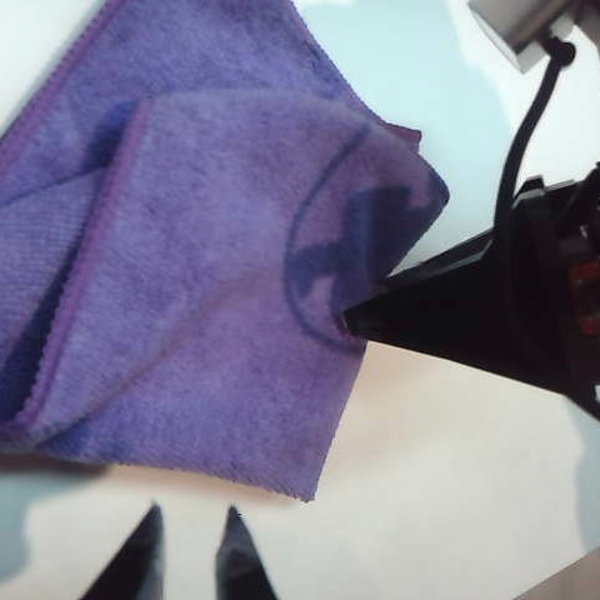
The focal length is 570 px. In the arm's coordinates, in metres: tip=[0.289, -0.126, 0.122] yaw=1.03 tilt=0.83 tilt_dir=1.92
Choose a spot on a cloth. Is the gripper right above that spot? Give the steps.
Cloth: pixel (161, 240)
Spot straight below the gripper: (57, 459)
Offset right in the picture ≈ 0.023 m
Offset up in the picture ≈ 0.063 m
Picture right, in the arm's axes = (cos(yaw), sin(yaw)) = (cos(1.03), sin(1.03)) = (0.515, 0.857)
Picture up, in the arm's axes = (-sin(yaw), cos(yaw)) = (-0.857, 0.515)
Move = offset right × picture right + offset up × picture up = 0.023 × (0.515, 0.857) + 0.063 × (-0.857, 0.515) = (-0.042, 0.052) m
Goal = tip + move = (0.289, -0.126) + (-0.042, 0.052) = (0.247, -0.074) m
Length of the move = √((-0.042)² + 0.052²) = 0.067 m
Lined up (within 0.02 m)? 0.067 ≥ 0.02, so no
